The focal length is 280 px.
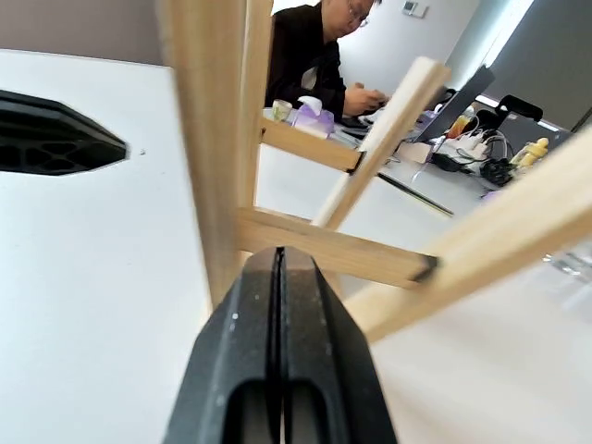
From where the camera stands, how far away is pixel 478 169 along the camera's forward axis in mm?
1064

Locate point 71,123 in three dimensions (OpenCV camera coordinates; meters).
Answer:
(-0.097, -0.051, 0.125)

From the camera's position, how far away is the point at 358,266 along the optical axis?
0.466 ft

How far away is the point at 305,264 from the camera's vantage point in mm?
78

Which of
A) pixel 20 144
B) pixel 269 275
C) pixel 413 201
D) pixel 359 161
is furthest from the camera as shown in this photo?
pixel 413 201

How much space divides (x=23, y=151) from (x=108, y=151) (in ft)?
0.107

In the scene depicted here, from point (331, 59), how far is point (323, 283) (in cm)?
130.1

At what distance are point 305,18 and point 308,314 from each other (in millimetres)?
1220

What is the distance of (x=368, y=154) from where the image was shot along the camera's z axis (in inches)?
11.20

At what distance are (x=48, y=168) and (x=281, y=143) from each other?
0.590ft

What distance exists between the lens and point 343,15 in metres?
0.977

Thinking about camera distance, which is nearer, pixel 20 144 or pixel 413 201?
pixel 20 144

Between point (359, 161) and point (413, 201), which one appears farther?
point (413, 201)

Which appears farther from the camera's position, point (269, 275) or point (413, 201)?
point (413, 201)

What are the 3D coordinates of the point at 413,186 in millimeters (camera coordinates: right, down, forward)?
(325, -135, 732)

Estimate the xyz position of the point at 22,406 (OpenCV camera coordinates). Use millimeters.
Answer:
(-163, 103, 166)

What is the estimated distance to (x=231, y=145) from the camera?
101 millimetres

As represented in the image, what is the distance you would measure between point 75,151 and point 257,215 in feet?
0.298

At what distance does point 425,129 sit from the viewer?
82.9cm

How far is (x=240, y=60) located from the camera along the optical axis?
0.090 metres

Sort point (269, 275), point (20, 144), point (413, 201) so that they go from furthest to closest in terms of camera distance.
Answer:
point (413, 201), point (20, 144), point (269, 275)

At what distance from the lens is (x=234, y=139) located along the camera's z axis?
0.101 m

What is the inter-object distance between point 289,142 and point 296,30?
3.142 feet
